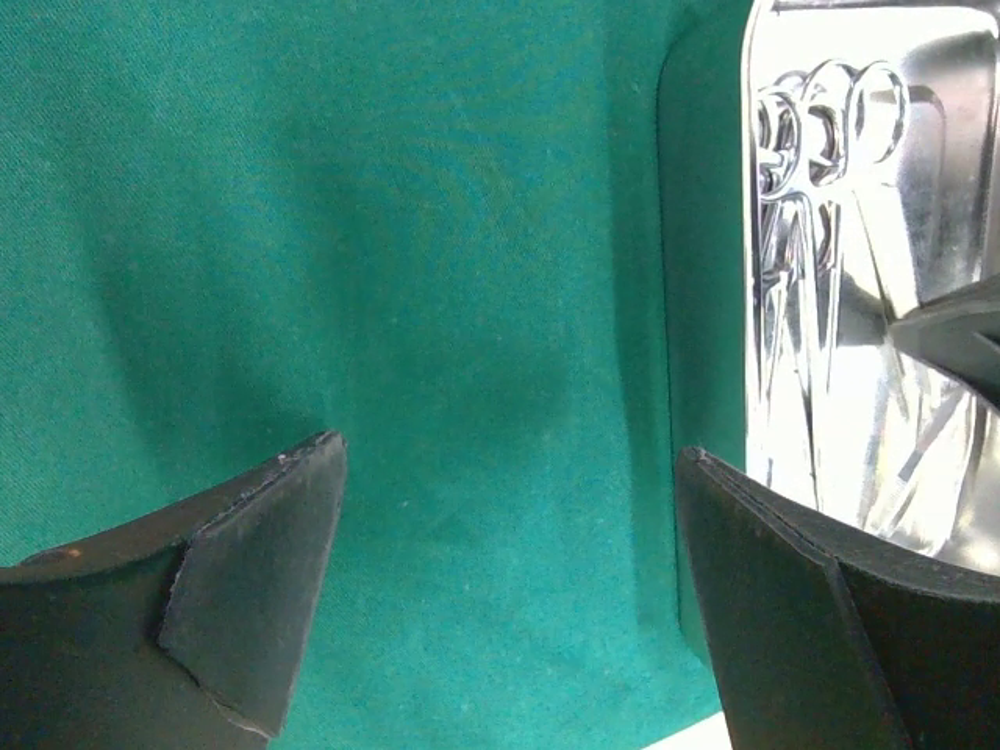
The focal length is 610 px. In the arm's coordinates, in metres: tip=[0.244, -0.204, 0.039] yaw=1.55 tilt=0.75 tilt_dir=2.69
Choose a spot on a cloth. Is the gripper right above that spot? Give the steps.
Cloth: at (369, 219)
Where the gripper would land: (474, 427)
Offset right in the image: about -0.028 m
Offset up in the image: about 0.056 m
Image right, in the arm's axes = (cos(yaw), sin(yaw)) = (cos(1.55), sin(1.55)) = (0.021, 1.000)
Image up, in the arm's axes = (-sin(yaw), cos(yaw)) = (-1.000, 0.021)
Move = offset right * image right + offset up * image up = -0.028 * (0.021, 1.000) + 0.056 * (-1.000, 0.021) = (-0.057, -0.027) m
Goal = tip + move = (0.244, -0.204) + (-0.057, -0.027) = (0.187, -0.231) m
Distance to move = sqrt((-0.057)^2 + (-0.027)^2) = 0.063 m
Lined up (within 0.02 m)? 0.063 >= 0.02, so no
